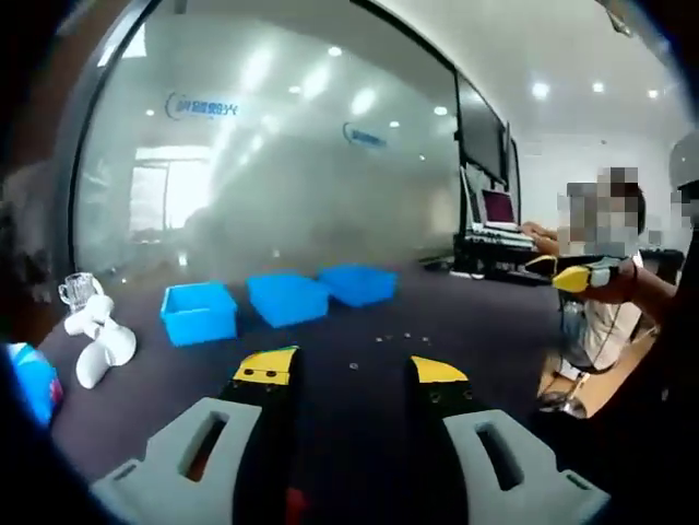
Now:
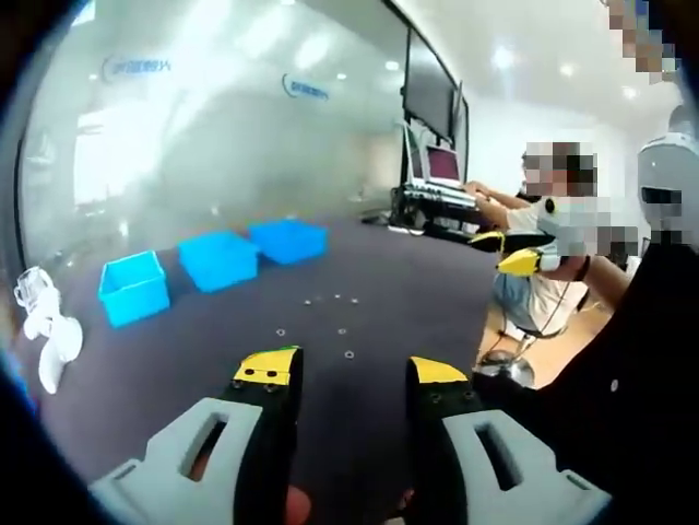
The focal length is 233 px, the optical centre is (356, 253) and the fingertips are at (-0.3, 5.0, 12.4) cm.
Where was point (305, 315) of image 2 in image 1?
[375, 351]
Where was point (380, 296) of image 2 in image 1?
[446, 335]
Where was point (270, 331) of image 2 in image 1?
[342, 365]
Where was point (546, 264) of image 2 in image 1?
[597, 279]
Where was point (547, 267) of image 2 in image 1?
[598, 283]
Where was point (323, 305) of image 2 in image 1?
[392, 342]
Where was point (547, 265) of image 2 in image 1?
[598, 280]
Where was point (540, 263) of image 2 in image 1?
[590, 278]
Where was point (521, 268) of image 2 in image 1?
[573, 283]
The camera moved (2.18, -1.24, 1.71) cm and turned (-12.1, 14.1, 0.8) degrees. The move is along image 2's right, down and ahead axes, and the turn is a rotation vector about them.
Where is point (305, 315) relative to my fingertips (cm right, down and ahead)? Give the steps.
Same point in image 1: (375, 351)
Lens distortion: too large to triangulate
Estimated depth ≈ 28.6 cm
Right of the camera ≈ -6.6 cm
Down from the camera ≈ 8.0 cm
From the fingertips = (right, down, depth) - fingertips = (-6.6, 8.0, 28.6) - (-0.3, 5.0, 12.4) = (-6.3, 3.0, 16.2) cm
Would the fingertips close on that exact spot? no
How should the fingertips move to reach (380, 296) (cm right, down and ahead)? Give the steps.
Same point in image 1: (446, 335)
Lens distortion: too large to triangulate
Estimated depth ≈ 34.4 cm
Right of the camera ≈ 3.6 cm
Down from the camera ≈ 6.6 cm
From the fingertips = (right, down, depth) - fingertips = (3.6, 6.6, 34.4) - (-0.3, 5.0, 12.4) = (3.9, 1.6, 22.0) cm
Would the fingertips close on that exact spot? no
